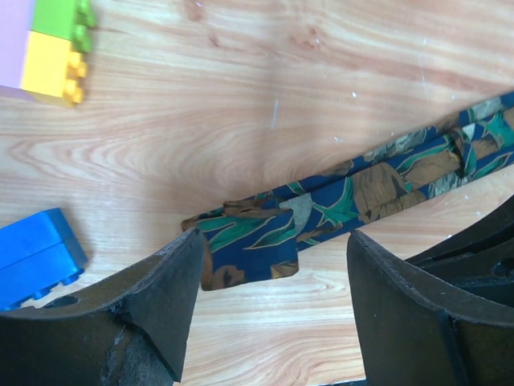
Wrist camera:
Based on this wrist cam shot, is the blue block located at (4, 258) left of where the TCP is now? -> Yes
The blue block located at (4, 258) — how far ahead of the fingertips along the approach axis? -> 0.3 inches
